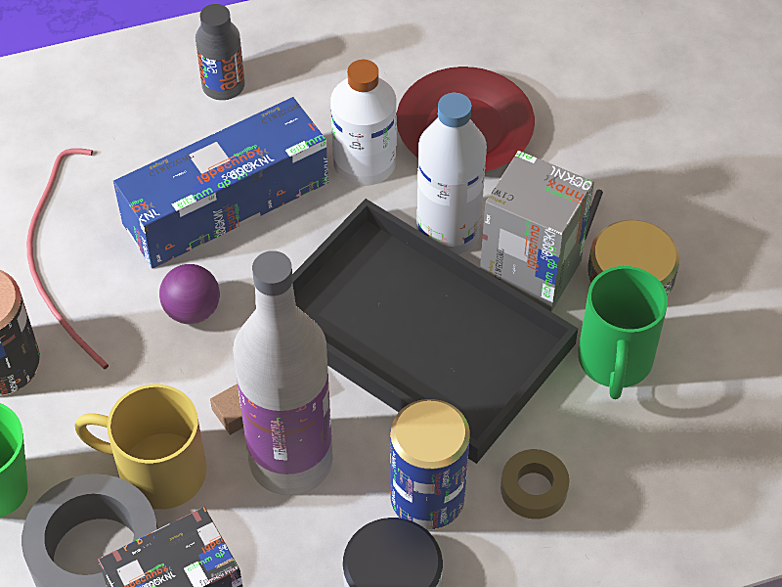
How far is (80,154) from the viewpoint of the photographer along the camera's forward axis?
5.680 feet

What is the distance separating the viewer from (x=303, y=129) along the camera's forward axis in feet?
5.448

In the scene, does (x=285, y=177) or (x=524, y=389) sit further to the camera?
(x=285, y=177)

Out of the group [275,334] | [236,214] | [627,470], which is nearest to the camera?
[275,334]

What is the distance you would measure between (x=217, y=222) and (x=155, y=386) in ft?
0.769

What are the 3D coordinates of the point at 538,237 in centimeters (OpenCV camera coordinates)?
(13.3, -5.1, 154.2)

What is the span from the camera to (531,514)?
4.913 feet

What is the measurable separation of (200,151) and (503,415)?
0.394 metres

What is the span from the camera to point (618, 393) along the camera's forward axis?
151.8 centimetres

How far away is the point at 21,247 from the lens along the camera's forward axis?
166.8 cm

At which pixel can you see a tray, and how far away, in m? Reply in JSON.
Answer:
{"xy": [427, 324], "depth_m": 1.615}

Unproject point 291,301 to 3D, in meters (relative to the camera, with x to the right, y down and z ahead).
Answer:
(-0.077, 0.006, 1.317)

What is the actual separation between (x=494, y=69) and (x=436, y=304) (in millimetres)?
306

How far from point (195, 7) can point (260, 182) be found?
124.2 centimetres

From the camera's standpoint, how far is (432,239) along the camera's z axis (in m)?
1.640

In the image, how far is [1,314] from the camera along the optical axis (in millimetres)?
1493

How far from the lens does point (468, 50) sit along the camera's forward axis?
1.813 m

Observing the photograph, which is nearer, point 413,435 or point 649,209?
point 413,435
